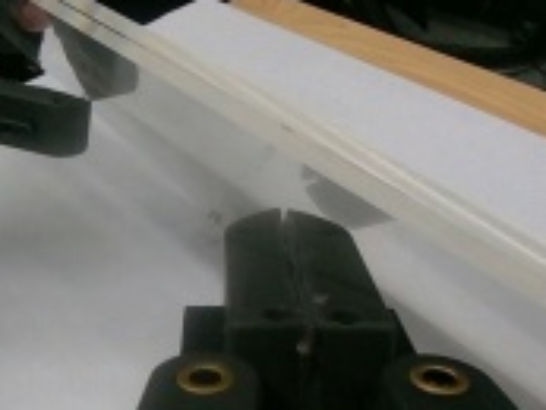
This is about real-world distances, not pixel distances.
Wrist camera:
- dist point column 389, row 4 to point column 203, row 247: 1394 millimetres
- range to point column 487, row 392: 71 millimetres
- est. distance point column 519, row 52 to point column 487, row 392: 1726 millimetres
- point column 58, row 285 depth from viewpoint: 362 millimetres
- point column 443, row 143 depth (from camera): 431 millimetres
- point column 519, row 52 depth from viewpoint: 1665 millimetres
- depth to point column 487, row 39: 1690 millimetres
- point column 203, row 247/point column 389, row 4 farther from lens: point column 389, row 4
